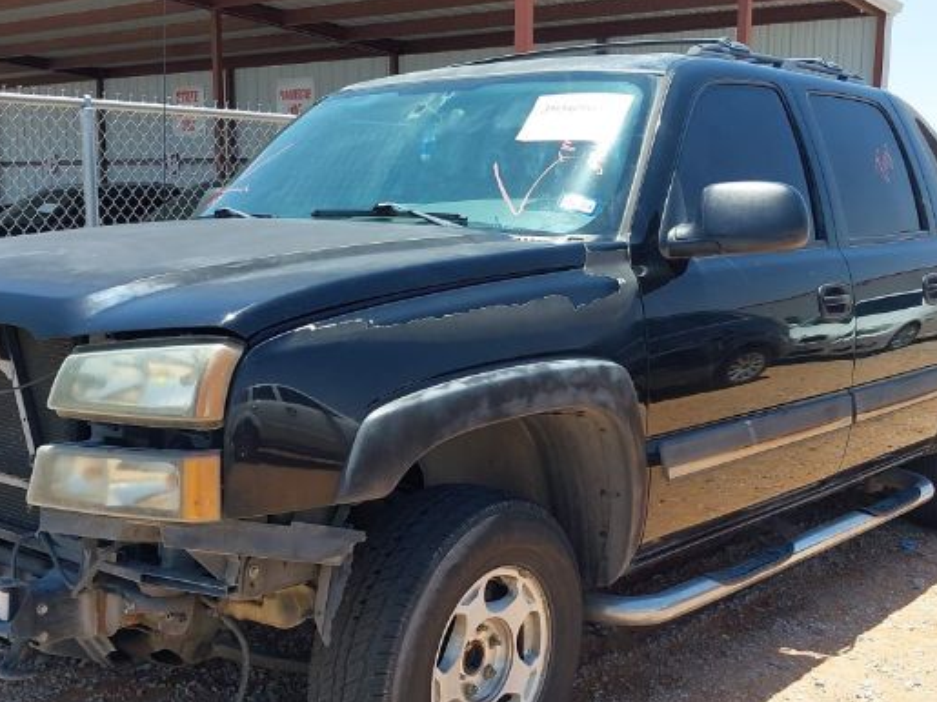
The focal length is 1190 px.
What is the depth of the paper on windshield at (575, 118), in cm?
360.7
